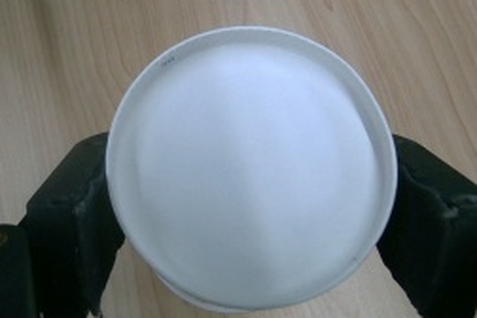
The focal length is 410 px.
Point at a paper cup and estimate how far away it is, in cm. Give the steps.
Pixel: (252, 161)
Opposite edges: (125, 231), (377, 104)
Size in pixels = sqrt((377 - 125)**2 + (231 - 104)**2) = 282 px
Physical size ~ 5.4 cm
Depth = focal length * physical size / size in pixels = 410 * 5.4 / 282 = 7.9 cm
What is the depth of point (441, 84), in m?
0.28
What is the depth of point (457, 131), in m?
0.27
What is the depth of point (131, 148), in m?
0.08
